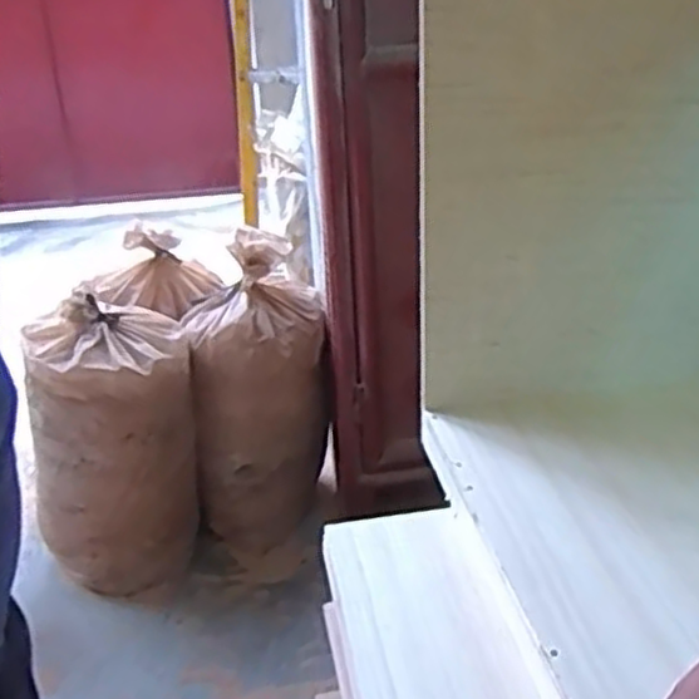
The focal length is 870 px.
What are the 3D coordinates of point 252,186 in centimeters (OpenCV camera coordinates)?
(-24.4, -42.2, 230.9)

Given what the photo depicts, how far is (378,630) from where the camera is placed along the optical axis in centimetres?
100.9

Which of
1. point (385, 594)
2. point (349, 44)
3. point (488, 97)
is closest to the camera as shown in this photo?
point (385, 594)

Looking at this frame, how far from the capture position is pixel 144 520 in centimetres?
169.1

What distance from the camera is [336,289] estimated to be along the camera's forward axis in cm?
172.3

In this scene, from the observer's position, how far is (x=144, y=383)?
160.7 cm

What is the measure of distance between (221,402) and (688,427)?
2.917 ft

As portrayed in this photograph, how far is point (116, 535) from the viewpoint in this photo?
167.8 cm

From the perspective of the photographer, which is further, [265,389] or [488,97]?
[265,389]

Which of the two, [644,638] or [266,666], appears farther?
[266,666]

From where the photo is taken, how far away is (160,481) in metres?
1.71

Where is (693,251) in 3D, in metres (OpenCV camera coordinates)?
(0.541, -0.153, 1.318)

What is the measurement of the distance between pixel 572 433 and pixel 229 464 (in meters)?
0.79

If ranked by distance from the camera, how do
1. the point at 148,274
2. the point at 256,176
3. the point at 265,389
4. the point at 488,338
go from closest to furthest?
the point at 488,338, the point at 265,389, the point at 148,274, the point at 256,176

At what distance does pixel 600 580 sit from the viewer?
94.8cm

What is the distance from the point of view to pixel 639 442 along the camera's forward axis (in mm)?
1251

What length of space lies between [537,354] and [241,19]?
139.0cm

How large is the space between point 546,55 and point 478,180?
0.617 feet

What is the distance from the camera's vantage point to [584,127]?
1.21m

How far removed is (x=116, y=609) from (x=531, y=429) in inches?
35.45

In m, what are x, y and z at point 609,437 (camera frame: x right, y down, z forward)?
(0.393, 0.133, 1.271)

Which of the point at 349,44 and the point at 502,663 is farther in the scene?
the point at 349,44

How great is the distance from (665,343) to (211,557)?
1.01 meters
